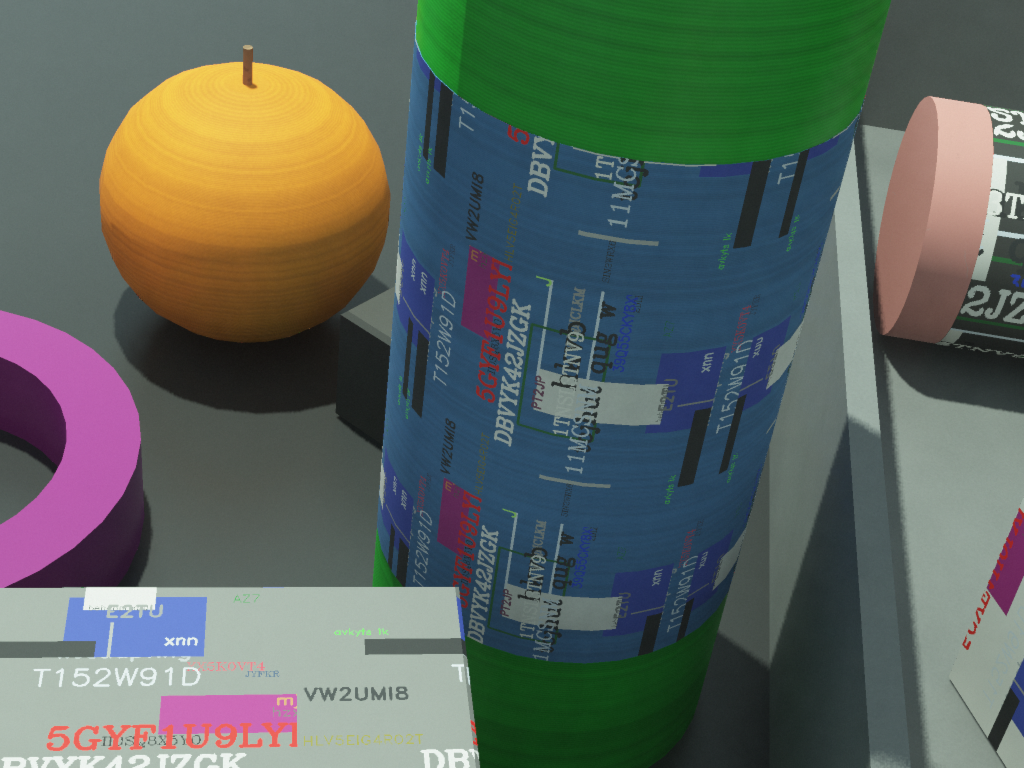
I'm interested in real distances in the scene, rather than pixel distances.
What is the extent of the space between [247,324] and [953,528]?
189 mm

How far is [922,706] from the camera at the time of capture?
351 mm

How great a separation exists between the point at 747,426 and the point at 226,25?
14.63 inches

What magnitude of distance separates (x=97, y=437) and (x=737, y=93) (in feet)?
0.632

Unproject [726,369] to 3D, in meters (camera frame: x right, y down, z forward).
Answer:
(0.036, -0.002, 0.263)

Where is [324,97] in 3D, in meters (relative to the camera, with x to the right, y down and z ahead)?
(-0.049, -0.075, 0.411)

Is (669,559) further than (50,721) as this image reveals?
Yes

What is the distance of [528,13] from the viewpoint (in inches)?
8.89

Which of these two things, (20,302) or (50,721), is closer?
(50,721)

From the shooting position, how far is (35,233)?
0.465 metres

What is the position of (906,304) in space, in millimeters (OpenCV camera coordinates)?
(109, -22, 432)

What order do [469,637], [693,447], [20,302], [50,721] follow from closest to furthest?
[50,721]
[693,447]
[469,637]
[20,302]

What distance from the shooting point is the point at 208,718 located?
24.6cm

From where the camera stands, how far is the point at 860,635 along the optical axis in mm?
267

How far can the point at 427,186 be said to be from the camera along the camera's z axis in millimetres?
259

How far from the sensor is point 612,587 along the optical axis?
0.947 feet

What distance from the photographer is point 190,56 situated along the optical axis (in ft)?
1.853

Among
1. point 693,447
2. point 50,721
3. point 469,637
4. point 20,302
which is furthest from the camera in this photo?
point 20,302

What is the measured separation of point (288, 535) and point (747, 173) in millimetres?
179

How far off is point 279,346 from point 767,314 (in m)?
0.204

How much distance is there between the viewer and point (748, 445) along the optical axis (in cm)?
28.3

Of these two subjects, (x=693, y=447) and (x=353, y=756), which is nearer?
(x=353, y=756)

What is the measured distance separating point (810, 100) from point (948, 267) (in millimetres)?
202
